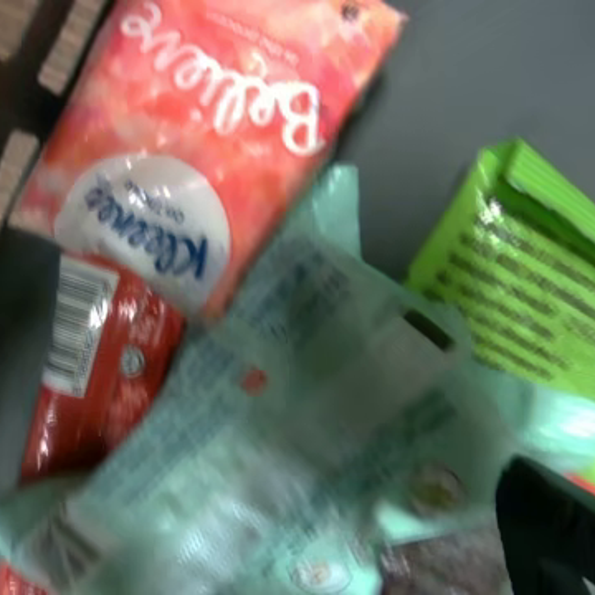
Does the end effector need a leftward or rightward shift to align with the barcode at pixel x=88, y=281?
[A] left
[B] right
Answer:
[A]
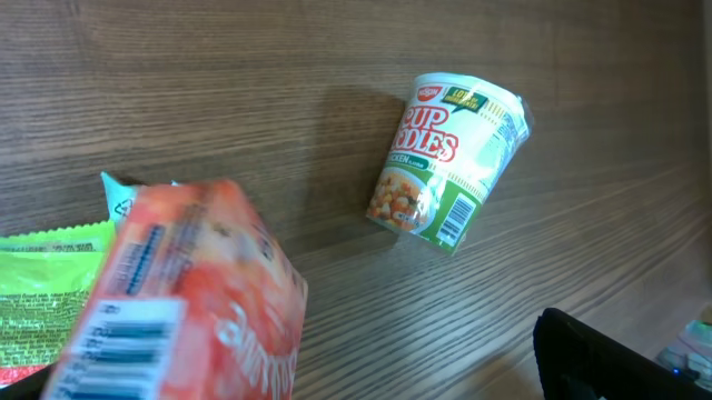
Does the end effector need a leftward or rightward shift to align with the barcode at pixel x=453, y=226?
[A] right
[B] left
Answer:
[A]
